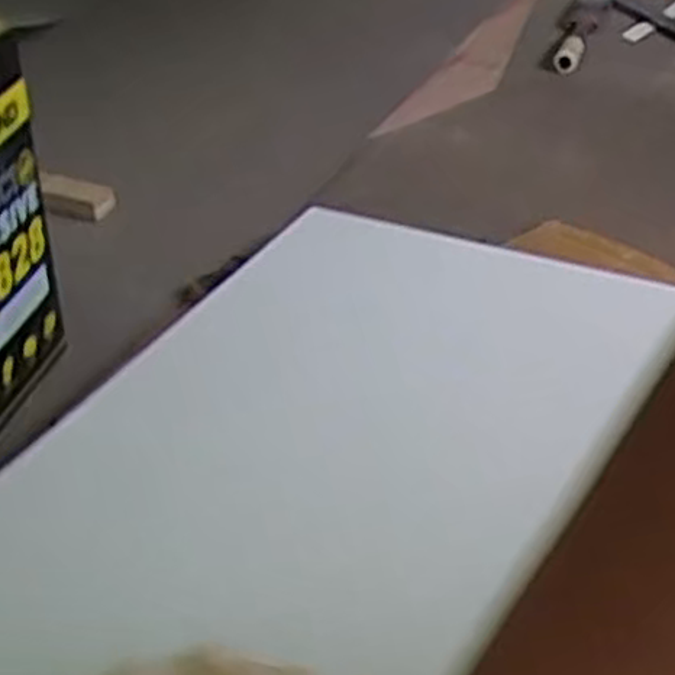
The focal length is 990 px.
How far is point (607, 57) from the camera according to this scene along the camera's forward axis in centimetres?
121.1

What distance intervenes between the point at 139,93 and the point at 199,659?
1126mm

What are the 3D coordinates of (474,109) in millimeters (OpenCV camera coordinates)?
(146, -245, 1108)

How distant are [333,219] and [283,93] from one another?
0.625m

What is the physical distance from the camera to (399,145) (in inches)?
41.84

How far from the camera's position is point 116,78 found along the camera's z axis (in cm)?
140.1

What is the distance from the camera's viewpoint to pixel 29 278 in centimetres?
67.6

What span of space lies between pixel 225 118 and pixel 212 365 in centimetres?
78.0

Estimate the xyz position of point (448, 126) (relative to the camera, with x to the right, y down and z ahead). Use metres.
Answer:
(0.116, -0.222, 1.084)

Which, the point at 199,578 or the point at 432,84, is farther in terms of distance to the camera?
the point at 432,84

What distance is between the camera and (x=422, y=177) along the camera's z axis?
1.051 metres

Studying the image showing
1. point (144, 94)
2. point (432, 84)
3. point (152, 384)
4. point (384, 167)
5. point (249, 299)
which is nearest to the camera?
point (152, 384)

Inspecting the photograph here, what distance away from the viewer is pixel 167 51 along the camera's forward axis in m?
1.429

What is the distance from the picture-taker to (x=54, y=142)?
4.703 feet

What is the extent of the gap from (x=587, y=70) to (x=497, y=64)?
115 millimetres

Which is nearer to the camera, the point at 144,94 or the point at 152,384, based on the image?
the point at 152,384

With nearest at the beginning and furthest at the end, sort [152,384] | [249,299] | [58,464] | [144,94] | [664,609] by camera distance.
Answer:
[664,609] < [58,464] < [152,384] < [249,299] < [144,94]

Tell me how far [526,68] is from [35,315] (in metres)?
0.735

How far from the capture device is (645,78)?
116.4 centimetres

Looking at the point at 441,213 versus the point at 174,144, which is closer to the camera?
the point at 441,213

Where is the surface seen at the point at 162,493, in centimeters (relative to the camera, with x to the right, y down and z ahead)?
(-12.0, 10.7, 66.7)

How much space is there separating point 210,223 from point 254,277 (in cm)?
84.0

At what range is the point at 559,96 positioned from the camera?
1133mm
